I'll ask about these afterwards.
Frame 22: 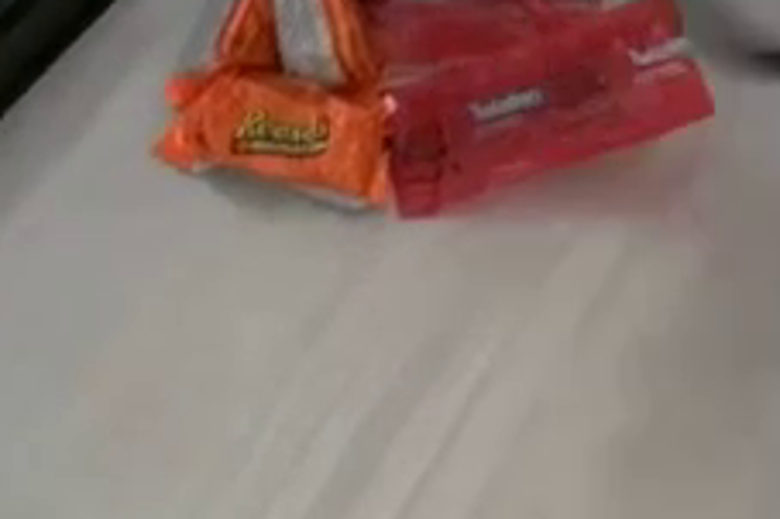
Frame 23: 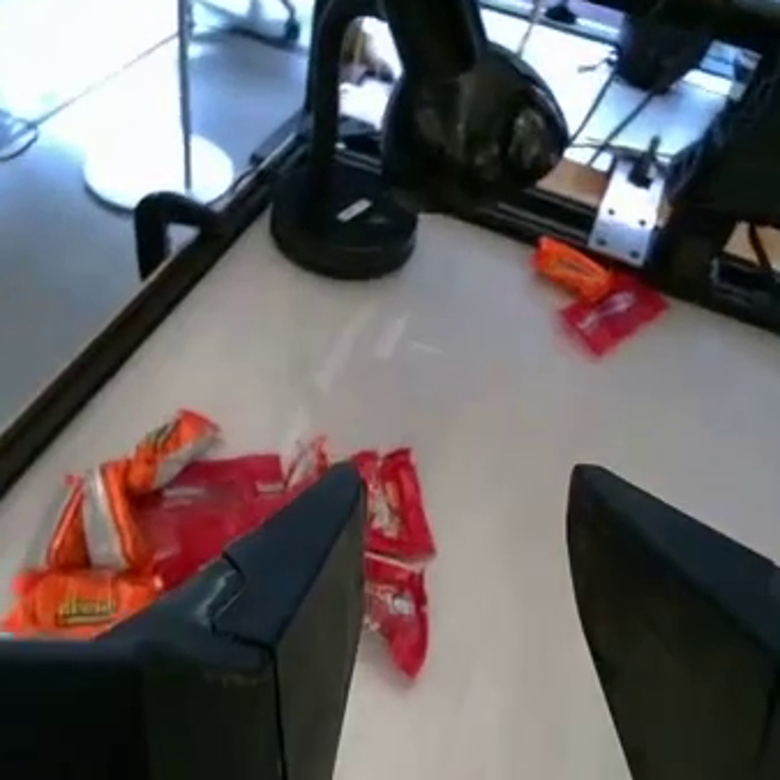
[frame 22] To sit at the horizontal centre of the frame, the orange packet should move right.
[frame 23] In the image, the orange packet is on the right.
